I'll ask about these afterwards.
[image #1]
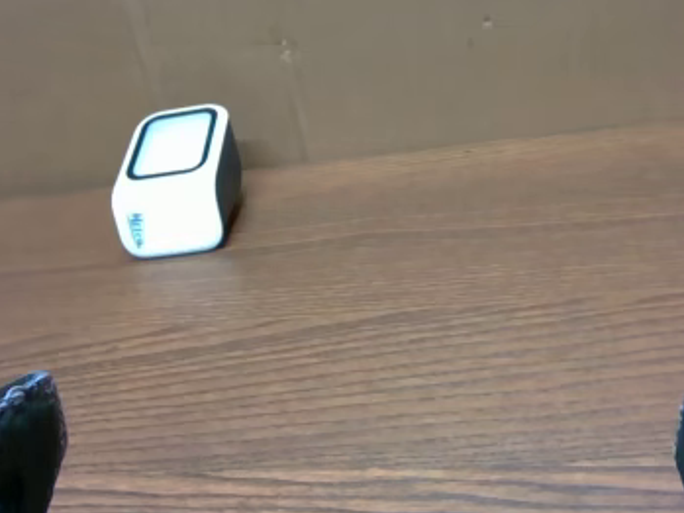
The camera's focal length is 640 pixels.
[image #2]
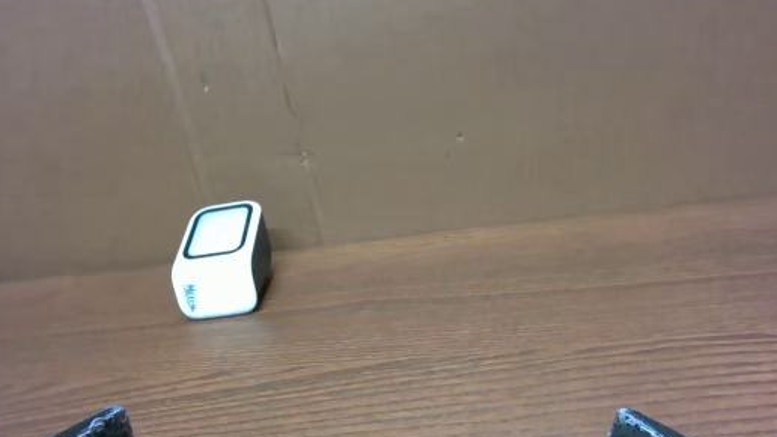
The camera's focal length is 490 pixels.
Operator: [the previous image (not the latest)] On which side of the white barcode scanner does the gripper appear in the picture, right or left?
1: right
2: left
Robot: 1
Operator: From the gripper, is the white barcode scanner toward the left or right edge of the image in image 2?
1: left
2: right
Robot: 1
